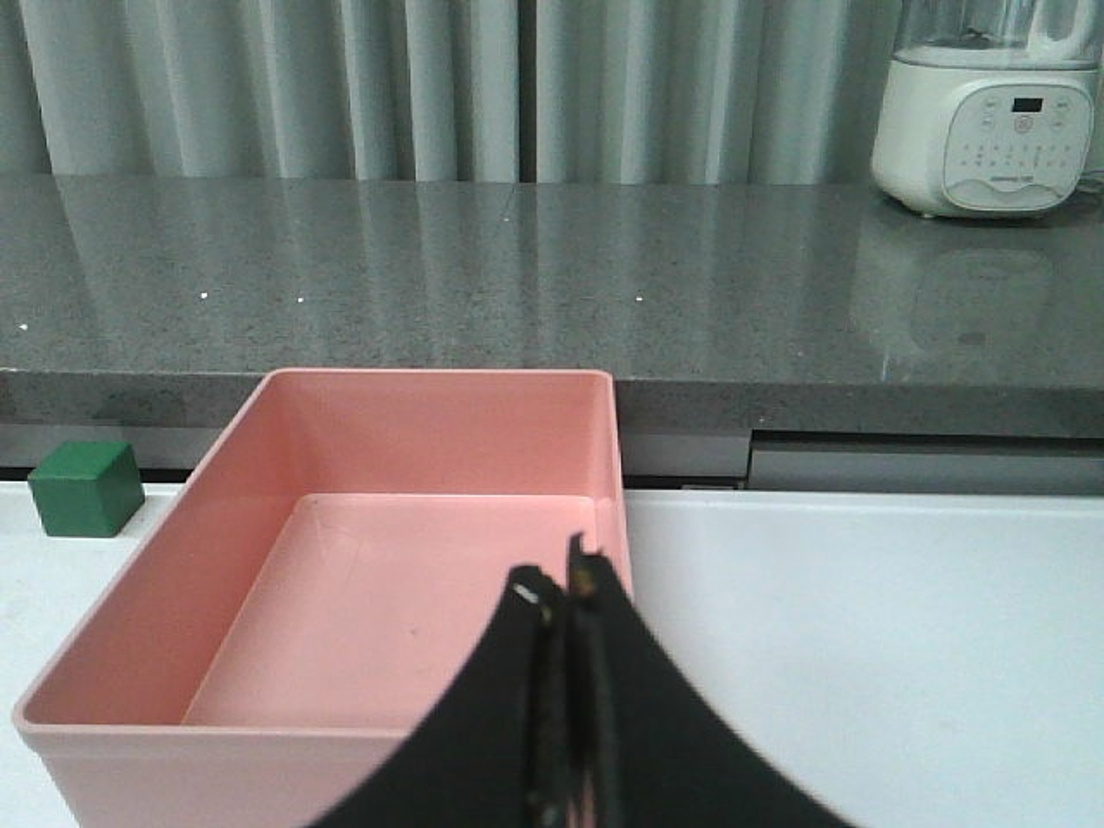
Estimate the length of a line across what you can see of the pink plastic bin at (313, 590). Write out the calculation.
Real size ≈ 37.5 cm
Edge pixels: (52, 774), (591, 372)
Size in pixels = √((591 − 52)² + (774 − 372)²) = 672 px
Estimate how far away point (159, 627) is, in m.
0.42
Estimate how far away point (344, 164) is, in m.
1.22
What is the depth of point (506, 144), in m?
1.15
